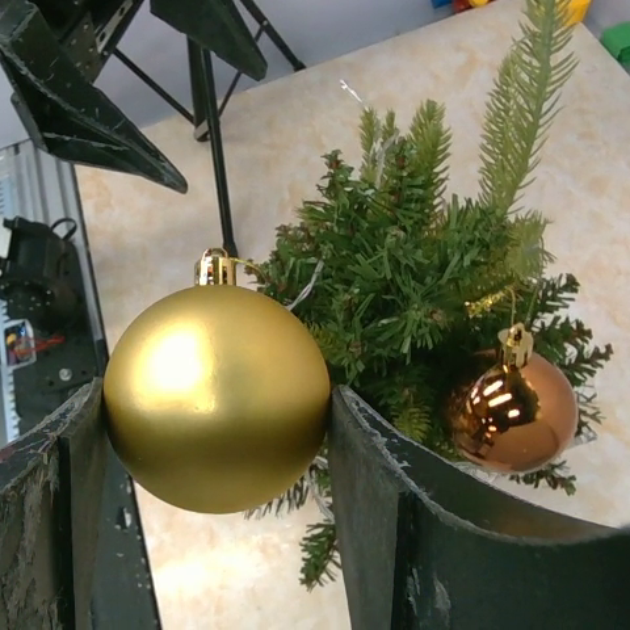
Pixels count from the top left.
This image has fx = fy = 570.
> Tell me the distance between the camera and the gold bauble located at [214, 374].
12.4 centimetres.
> Is the gold bauble located at [214, 374]'s width bigger than 12 centimetres? Return a boolean.
False
> Measure the gold bauble located at [214, 374] to the thin black rod located at [137, 71], straight line.
68.7 centimetres.
